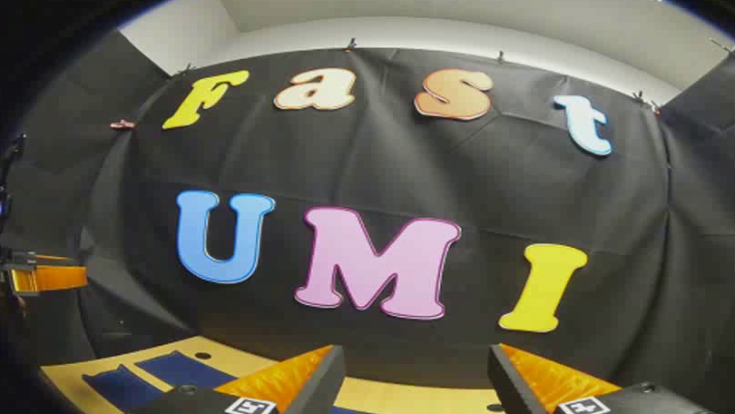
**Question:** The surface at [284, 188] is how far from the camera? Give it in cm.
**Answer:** The depth is 67.8 cm.

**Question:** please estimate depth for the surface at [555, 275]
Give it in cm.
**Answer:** Depth: 54.7 cm.

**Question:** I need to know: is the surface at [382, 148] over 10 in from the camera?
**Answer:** Yep

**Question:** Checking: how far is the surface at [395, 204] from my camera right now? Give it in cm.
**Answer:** Maybe 62.6 cm.

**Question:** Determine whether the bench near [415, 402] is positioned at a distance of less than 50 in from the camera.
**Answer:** Yep

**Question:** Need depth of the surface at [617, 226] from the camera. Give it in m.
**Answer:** I'd say 0.523 m.

